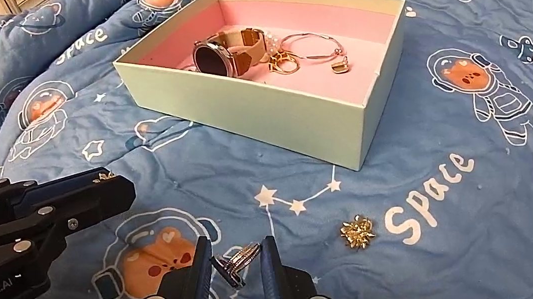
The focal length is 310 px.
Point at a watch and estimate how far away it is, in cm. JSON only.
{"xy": [228, 54], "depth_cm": 22.4}
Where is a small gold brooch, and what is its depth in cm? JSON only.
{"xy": [355, 232], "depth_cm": 14.6}
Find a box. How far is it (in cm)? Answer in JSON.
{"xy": [316, 112], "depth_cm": 15.2}
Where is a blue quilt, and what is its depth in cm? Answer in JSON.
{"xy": [495, 182], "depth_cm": 13.3}
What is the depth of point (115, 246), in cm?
17.1
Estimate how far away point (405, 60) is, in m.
0.22
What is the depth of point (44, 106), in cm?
29.2
